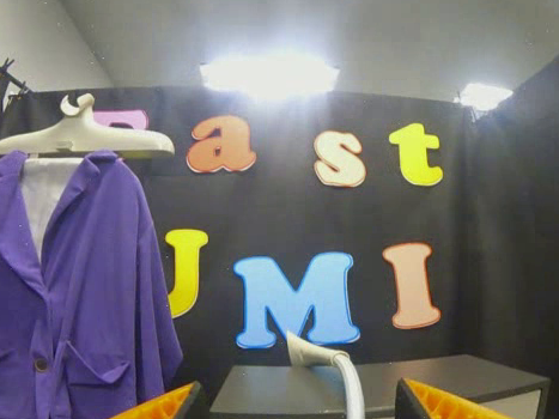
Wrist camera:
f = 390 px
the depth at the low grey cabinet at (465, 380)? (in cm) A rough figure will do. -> 55
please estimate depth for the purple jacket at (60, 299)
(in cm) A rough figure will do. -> 50
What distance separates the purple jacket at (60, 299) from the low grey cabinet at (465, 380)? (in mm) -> 656
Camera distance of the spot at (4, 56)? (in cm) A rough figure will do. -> 167
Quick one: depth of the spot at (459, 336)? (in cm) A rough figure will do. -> 103
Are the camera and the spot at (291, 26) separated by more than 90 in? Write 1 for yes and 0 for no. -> 1
